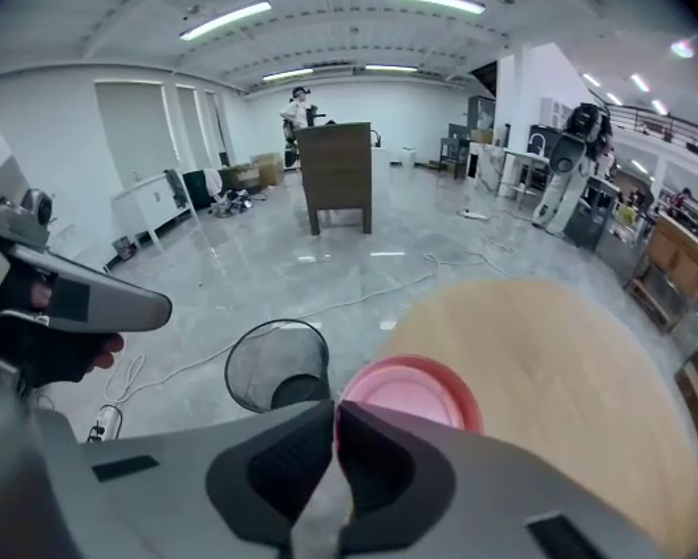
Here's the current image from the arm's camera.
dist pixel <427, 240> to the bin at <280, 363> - 1.22 m.
